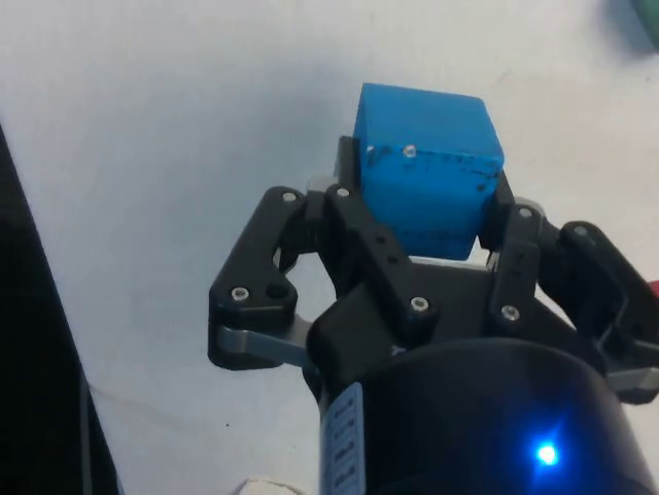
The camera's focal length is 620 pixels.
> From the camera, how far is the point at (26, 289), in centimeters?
The camera's distance to the point at (26, 289) comes out to 48.4cm.
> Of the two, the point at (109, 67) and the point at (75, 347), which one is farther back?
Comparing how far the point at (109, 67) and the point at (75, 347) are from the camera, the farther is the point at (75, 347).
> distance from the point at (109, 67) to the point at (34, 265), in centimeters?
The vector from the point at (109, 67) to the point at (34, 265) has a length of 17.8cm.
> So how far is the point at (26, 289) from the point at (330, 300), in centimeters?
The point at (330, 300) lies at a distance from the point at (26, 289) of about 23.3cm.
